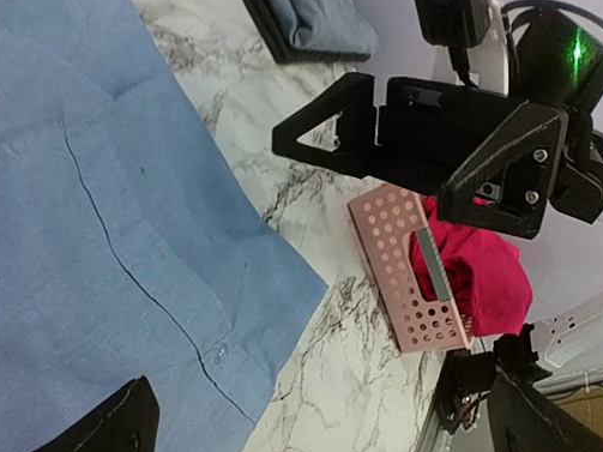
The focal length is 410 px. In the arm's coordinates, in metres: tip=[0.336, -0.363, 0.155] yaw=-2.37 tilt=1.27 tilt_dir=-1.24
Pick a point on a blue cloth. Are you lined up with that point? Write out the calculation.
Blue cloth: at (102, 254)
Where the gripper would land, going straight down: (106, 404)
Offset right in the picture ≈ -0.024 m
Offset up in the picture ≈ 0.065 m
Picture right, in the arm's axes = (cos(yaw), sin(yaw)) = (cos(-2.37), sin(-2.37)) = (-0.717, -0.697)
Picture up, in the arm's axes = (-sin(yaw), cos(yaw)) = (0.697, -0.717)
Move = offset right * picture right + offset up * picture up = -0.024 * (-0.717, -0.697) + 0.065 * (0.697, -0.717) = (0.063, -0.030) m
Target = tip + move = (0.336, -0.363) + (0.063, -0.030) = (0.399, -0.393) m
Length of the move = sqrt(0.063^2 + (-0.030)^2) = 0.070 m
Lined up (within 0.02 m)? 0.070 >= 0.02, so no
